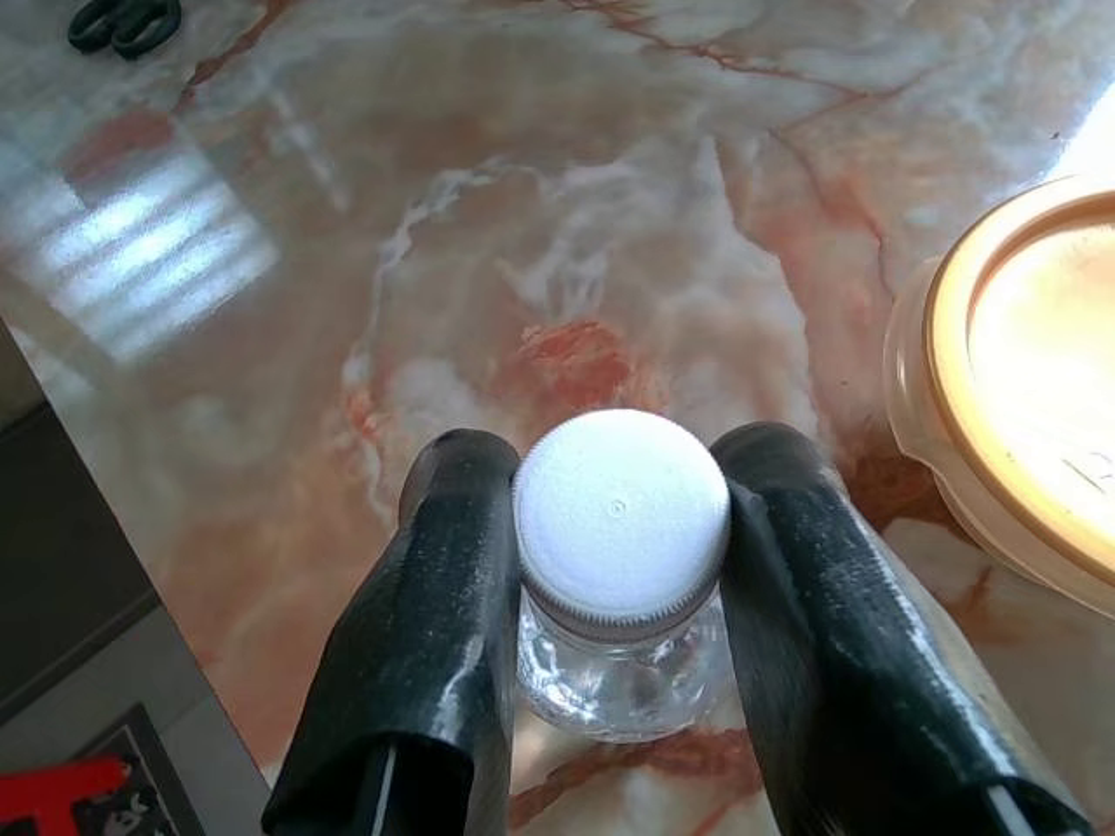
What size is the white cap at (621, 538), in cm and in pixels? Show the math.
True span ≈ 2.9 cm
Endpoints: (621, 410), (621, 640)
Apparent span = 640 − 410 = 230 px
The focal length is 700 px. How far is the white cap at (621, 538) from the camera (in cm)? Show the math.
Depth = focal length × true span / apparent span = 700 × 2.9 / 230 = 8.8 cm
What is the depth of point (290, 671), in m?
0.22
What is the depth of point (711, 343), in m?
0.25
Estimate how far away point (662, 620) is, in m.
0.08
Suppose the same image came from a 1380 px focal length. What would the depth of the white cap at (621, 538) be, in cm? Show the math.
Depth = focal length × true span / apparent span = 1380 × 2.9 / 230 = 17.4 cm
